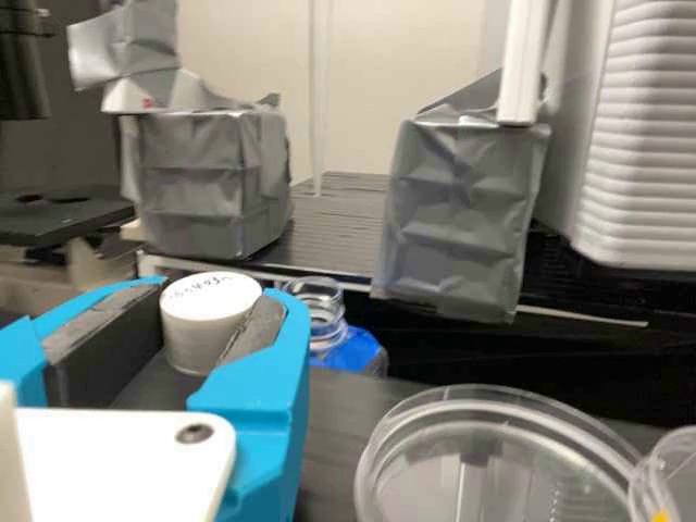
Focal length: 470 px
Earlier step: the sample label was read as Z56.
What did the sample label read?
The sample label read Z56.
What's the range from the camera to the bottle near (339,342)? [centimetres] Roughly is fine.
27 cm
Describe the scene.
Blue gripper jaws hold a white cylindrical object with handwriting on top, near a clear open-necked bottle with blue on its body. Clear round plastic dishes sit on the dark surface at the lower right. Behind them is equipment with parts wrapped in grey material and a ribbed white piece on the right.
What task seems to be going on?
Handling labware with a gripper
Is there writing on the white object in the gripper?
Yes, there is dark handwriting on its top.
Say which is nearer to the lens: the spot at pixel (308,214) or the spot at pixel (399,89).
the spot at pixel (308,214)
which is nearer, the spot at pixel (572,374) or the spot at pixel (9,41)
the spot at pixel (9,41)
